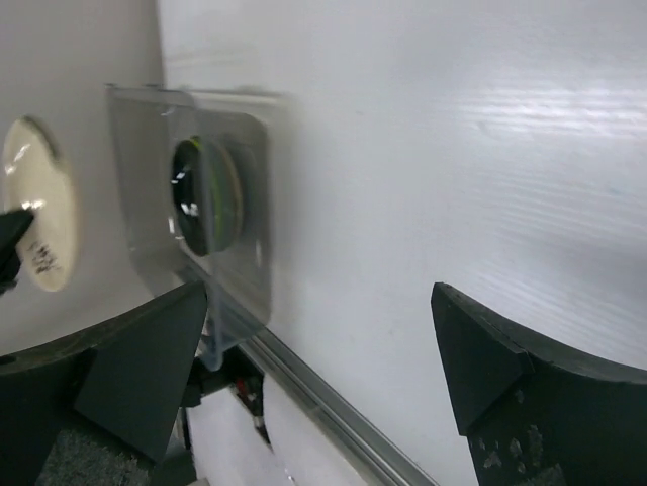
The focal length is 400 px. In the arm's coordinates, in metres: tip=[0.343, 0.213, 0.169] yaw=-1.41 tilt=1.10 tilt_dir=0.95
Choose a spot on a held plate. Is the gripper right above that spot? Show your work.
Held plate: pixel (40, 219)
Where the gripper would land: (518, 246)
Offset right in the picture ≈ -0.319 m
Offset up in the picture ≈ -0.001 m
Picture right, in the arm's axes = (cos(yaw), sin(yaw)) = (cos(-1.41), sin(-1.41)) = (0.160, -0.987)
Picture up, in the arm's axes = (-sin(yaw), cos(yaw)) = (0.987, 0.160)
Move = offset right × picture right + offset up × picture up = -0.319 × (0.160, -0.987) + (-0.001) × (0.987, 0.160) = (-0.052, 0.315) m
Target = tip + move = (0.343, 0.213) + (-0.052, 0.315) = (0.291, 0.528) m
Length of the move = √((-0.052)² + 0.315²) = 0.319 m
Lined up (within 0.02 m)? 0.319 ≥ 0.02, so no
